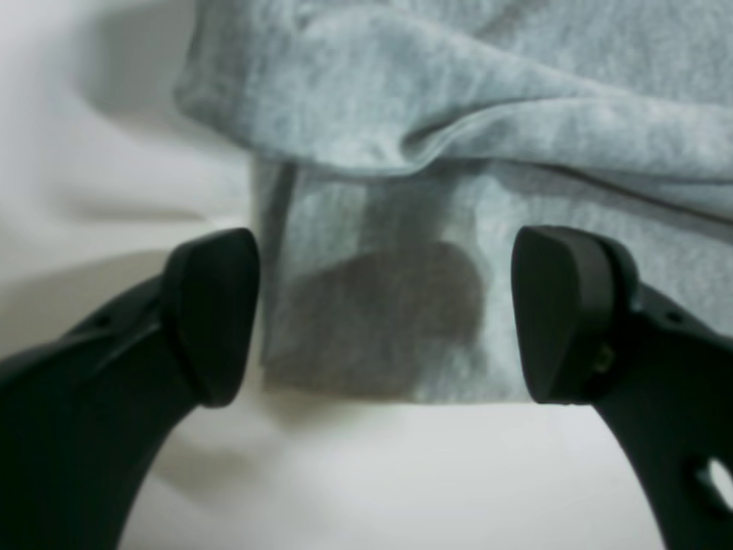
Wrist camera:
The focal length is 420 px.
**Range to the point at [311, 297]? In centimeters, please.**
14.0 cm

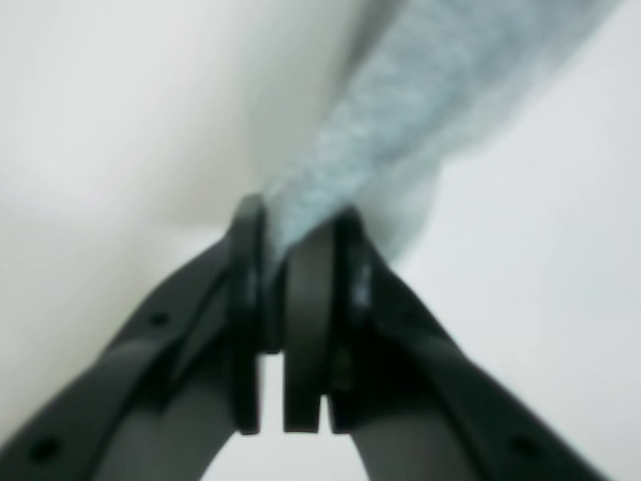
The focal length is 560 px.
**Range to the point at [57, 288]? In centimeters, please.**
29.9 cm

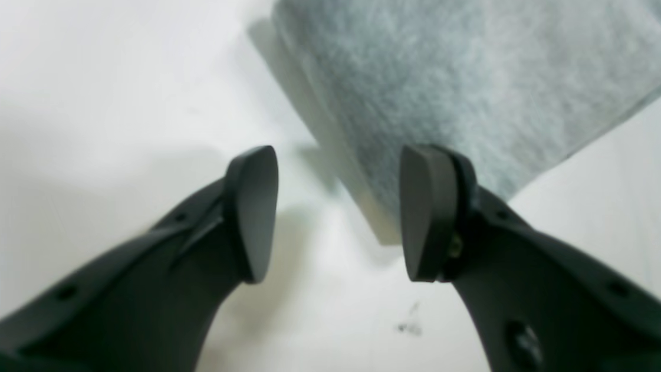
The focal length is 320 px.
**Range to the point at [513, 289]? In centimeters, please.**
6.8 cm

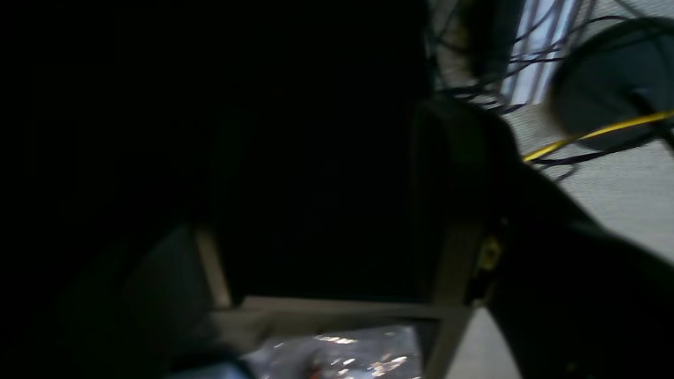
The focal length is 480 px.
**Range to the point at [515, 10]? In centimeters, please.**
56.4 cm

